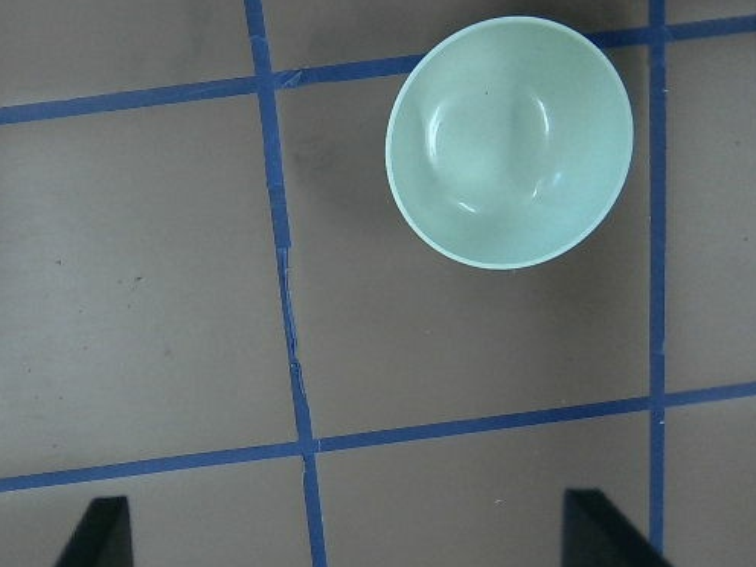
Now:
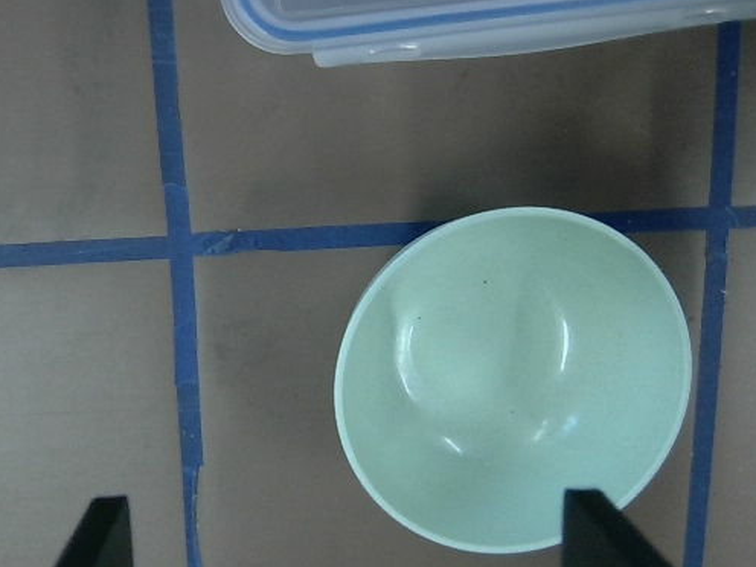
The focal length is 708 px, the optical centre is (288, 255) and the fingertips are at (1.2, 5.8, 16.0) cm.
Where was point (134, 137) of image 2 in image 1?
[227, 4]
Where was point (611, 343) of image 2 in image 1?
[579, 127]
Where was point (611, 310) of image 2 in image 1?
[577, 100]
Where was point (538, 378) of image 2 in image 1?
[529, 160]
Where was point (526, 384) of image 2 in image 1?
[521, 166]
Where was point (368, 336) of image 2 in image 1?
[405, 131]
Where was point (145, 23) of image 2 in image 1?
out of view
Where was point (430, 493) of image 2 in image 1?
[459, 236]
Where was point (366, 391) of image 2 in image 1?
[407, 169]
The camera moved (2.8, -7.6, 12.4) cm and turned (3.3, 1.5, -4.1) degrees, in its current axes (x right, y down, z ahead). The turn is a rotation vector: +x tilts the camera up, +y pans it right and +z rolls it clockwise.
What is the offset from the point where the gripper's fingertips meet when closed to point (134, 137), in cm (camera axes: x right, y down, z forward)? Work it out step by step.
Match in image 1: (227, 4)
Lens distortion: small
Without the rotation = (227, 4) rotated by (-3.3, -1.5, 4.1) degrees = (226, 44)
Shift in y = 44 - 137 = -93 px
Pixels from centre = 44 - 255 = -211 px
Depth = (focal length * move down - pixels from centre * move ahead) / shift = (708 * (-7.6) - (-211) * 12.4) / (-93) = (-5380.8 - (-2616.4)) / (-93) = -2764.4 / (-93) = 29.7 cm
Right of the camera = (x - centre x) * depth / focal length = (134 - 288) * 29.7 / 708 = -6.5 cm
Down from the camera = (y - centre y) * depth / focal length = (137 - 255) * 29.7 / 708 = -5.0 cm
From the fingertips = (right, down, depth) - fingertips = (-6.5, -5.0, 29.7) - (1.2, 5.8, 16.0) = (-7.7, -10.8, 13.7) cm
Is that point where the fingertips would close? no
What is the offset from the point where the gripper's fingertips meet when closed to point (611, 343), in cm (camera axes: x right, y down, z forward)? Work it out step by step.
Match in image 1: (579, 127)
Lens distortion: small
Without the rotation = (579, 127) rotated by (-3.3, -1.5, 4.1) degrees = (562, 190)
Shift in y = 190 - 343 = -153 px
Pixels from centre = 190 - 255 = -65 px
Depth = (focal length * move down - pixels from centre * move ahead) / shift = (708 * (-7.6) - (-65) * 12.4) / (-153) = (-5380.8 - (-806)) / (-153) = -4574.8 / (-153) = 29.9 cm
Right of the camera = (x - centre x) * depth / focal length = (611 - 288) * 29.9 / 708 = 13.6 cm
Down from the camera = (y - centre y) * depth / focal length = (343 - 255) * 29.9 / 708 = 3.7 cm
From the fingertips = (right, down, depth) - fingertips = (13.6, 3.7, 29.9) - (1.2, 5.8, 16.0) = (12.4, -2.1, 13.9) cm
Is that point where the fingertips would close? no
